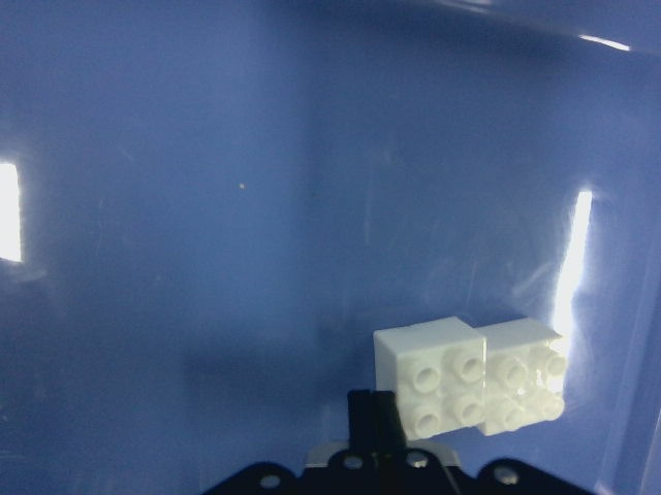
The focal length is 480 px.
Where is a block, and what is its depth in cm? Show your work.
Pixel: (430, 363)
Edges: (423, 323), (443, 432)
Size in the image = √((443 - 423)² + (432 - 323)²) = 111 px
True size ≈ 3.5 cm
Depth = focal length × true size / size in the image = 480 × 3.5 / 111 = 15.1 cm
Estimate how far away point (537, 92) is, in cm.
16.2
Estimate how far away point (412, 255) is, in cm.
16.1
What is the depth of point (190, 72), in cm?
13.0
